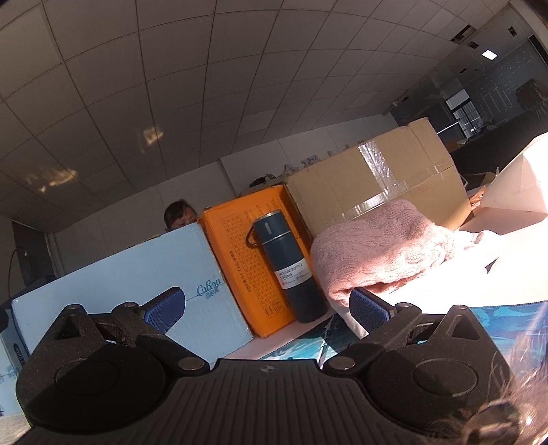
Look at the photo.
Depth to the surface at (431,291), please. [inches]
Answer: 8.6 inches
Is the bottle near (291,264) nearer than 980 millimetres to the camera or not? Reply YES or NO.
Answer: YES
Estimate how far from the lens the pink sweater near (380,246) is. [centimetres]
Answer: 28.4 centimetres
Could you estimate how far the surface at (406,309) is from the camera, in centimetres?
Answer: 8.3 centimetres
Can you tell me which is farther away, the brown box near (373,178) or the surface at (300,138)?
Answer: the surface at (300,138)
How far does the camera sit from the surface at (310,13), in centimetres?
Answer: 169.4 centimetres
